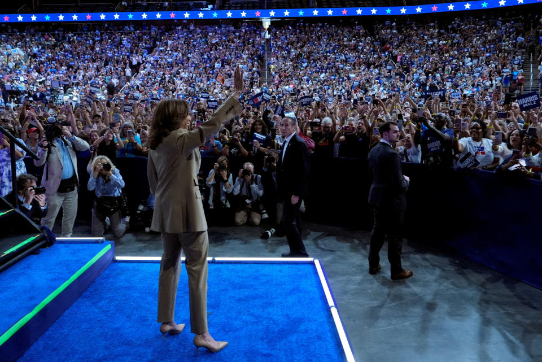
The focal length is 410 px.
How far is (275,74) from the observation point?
23.1m

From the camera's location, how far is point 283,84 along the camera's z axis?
70.2 feet

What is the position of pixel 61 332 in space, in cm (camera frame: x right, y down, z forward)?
(-174, 125, 341)

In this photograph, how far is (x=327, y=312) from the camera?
3.79 meters

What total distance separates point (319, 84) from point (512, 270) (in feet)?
56.8

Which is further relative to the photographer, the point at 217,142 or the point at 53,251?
the point at 217,142

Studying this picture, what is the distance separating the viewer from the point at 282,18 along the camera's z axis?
1193 inches

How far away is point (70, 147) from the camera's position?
6.03 m

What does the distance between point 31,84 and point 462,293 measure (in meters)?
23.9

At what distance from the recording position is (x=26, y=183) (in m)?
5.23

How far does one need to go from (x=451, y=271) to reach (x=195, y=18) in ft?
88.5

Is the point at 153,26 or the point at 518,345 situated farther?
the point at 153,26

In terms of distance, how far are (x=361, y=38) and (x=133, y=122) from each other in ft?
66.6

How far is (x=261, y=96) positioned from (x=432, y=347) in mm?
6474

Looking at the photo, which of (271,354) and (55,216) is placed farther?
(55,216)

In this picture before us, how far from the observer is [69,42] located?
2830 centimetres

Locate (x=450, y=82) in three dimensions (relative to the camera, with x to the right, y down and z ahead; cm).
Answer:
(838, -458, 1919)

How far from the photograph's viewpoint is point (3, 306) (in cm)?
333

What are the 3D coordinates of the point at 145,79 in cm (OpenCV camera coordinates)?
(-721, -584, 2364)

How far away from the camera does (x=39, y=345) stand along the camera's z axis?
10.6 feet

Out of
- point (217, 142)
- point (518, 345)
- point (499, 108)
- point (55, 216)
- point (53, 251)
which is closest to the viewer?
point (518, 345)

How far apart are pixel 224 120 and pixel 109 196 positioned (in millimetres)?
4543

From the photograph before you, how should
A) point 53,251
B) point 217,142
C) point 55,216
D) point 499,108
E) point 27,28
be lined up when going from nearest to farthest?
point 53,251 < point 55,216 < point 217,142 < point 499,108 < point 27,28
